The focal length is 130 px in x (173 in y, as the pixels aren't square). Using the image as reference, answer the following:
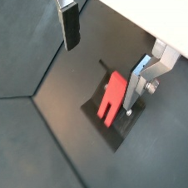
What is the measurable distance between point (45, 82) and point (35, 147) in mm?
159

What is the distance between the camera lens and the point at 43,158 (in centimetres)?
36.0

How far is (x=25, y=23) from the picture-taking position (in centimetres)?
37.9

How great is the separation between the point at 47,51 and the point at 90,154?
27.2 cm

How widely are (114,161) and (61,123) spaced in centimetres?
17.7

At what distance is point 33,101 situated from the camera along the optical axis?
17.56 inches

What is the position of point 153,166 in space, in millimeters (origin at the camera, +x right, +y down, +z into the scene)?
(136, 125, 297)

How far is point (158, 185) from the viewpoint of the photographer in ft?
0.952

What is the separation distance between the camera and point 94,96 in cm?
35.8

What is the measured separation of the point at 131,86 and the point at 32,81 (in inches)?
15.63

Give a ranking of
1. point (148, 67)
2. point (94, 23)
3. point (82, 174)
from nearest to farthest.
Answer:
point (148, 67) < point (82, 174) < point (94, 23)

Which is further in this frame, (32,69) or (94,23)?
(32,69)

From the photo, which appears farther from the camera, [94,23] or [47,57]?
[47,57]

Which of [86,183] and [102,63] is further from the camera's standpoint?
[86,183]

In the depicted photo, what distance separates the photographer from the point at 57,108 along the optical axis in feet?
1.335

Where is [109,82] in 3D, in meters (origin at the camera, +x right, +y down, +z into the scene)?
(0.033, -0.018, 0.284)

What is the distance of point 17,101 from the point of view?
0.433 m

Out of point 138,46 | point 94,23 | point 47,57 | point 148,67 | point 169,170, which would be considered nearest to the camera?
point 148,67

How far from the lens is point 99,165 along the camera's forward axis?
1.125 ft

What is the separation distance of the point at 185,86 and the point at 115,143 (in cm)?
18.4

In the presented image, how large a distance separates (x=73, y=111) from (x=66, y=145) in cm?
8.1

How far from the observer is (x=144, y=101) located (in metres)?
0.317

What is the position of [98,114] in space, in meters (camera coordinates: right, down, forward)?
(0.012, 0.039, 0.335)
